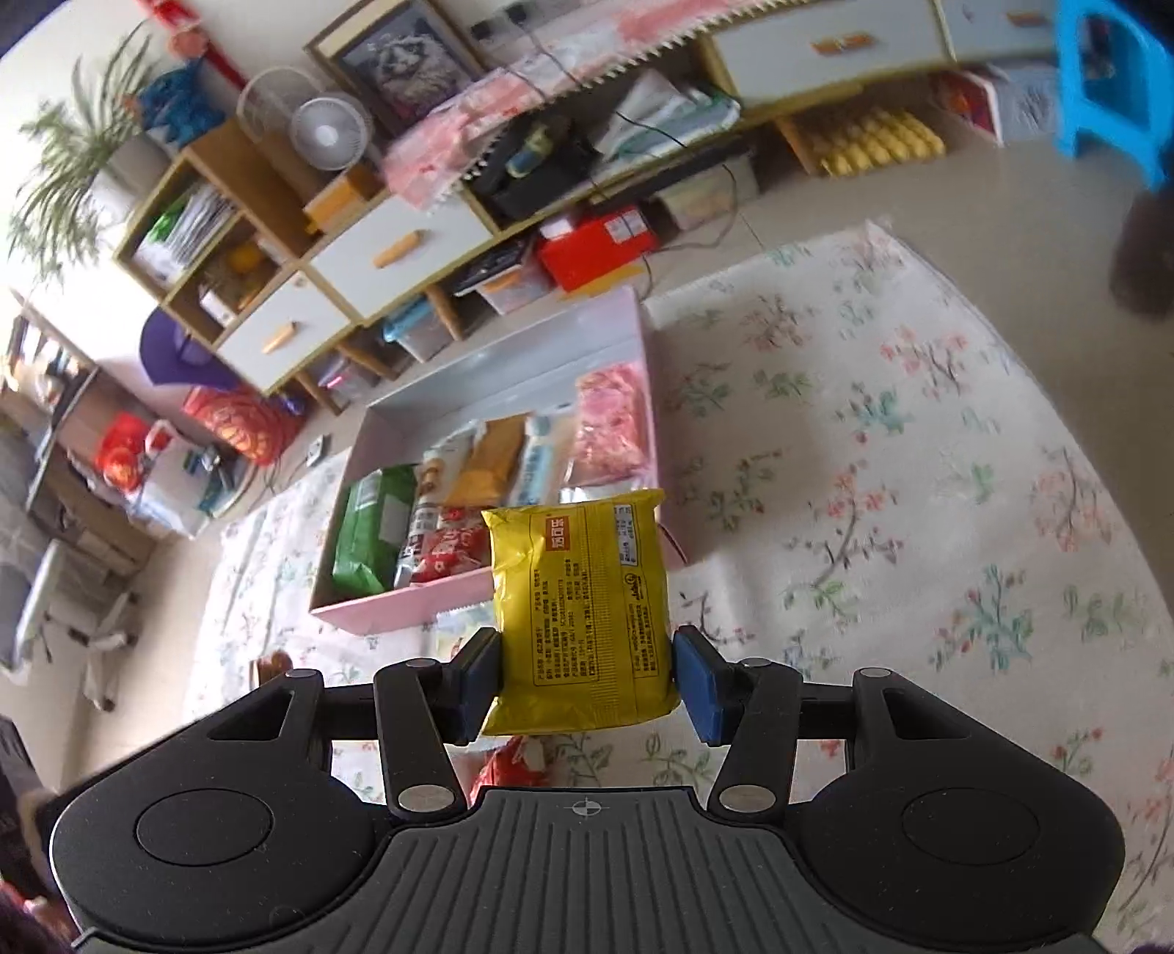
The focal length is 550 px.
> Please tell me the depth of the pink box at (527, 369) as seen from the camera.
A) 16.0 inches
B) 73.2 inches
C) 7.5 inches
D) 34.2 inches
A
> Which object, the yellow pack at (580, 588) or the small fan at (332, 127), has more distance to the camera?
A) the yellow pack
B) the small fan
B
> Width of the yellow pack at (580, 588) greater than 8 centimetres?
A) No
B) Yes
A
